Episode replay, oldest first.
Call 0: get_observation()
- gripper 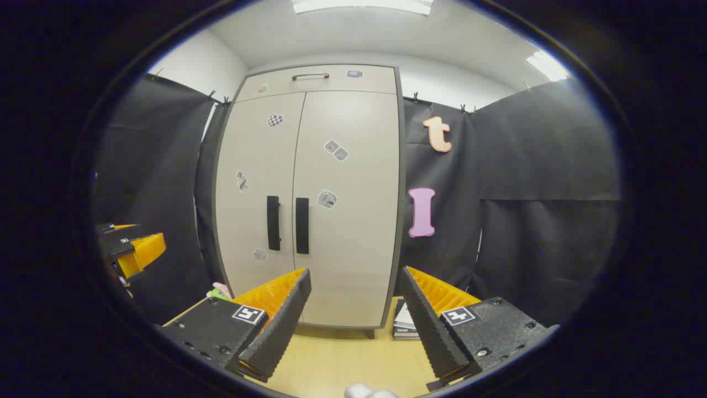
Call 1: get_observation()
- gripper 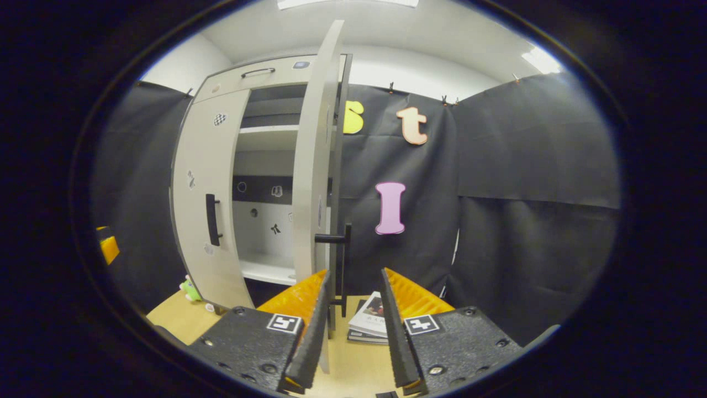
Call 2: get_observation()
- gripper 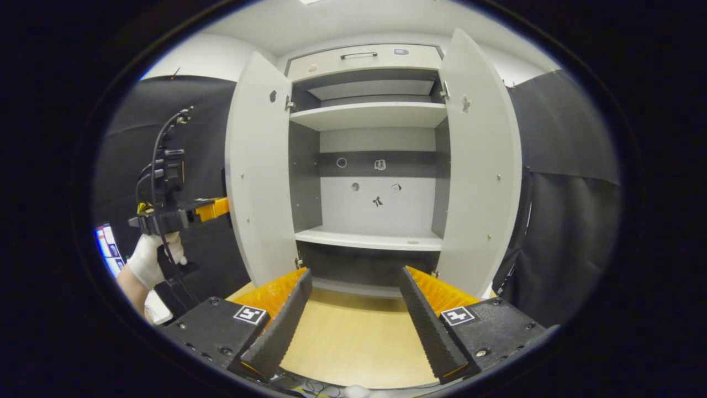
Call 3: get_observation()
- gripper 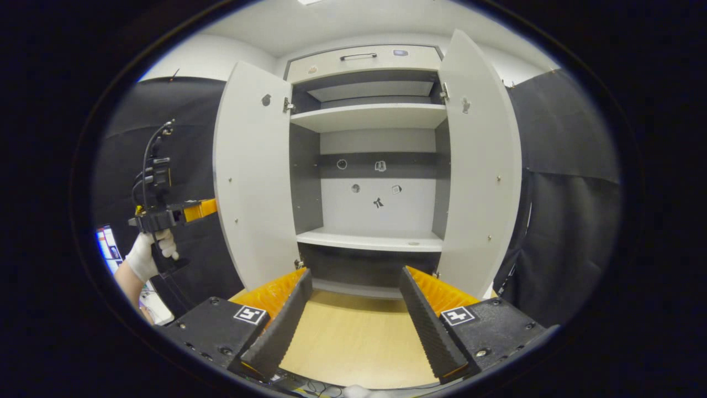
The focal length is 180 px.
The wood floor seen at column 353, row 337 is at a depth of 493 millimetres.
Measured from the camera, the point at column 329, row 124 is 576 millimetres away.
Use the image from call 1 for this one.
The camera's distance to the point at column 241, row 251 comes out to 670 millimetres.
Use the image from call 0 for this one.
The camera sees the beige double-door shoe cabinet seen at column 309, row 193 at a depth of 406 millimetres.
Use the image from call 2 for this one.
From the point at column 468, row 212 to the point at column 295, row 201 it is 522 millimetres.
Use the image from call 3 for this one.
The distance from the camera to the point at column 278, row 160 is 458 millimetres.
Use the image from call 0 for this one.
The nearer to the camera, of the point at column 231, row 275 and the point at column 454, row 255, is the point at column 231, row 275.
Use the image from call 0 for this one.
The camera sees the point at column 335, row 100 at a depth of 394 millimetres.
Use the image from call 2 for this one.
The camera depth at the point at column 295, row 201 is 593 millimetres.
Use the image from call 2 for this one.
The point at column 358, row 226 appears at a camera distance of 844 millimetres.
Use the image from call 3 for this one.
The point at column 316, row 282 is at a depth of 680 millimetres.
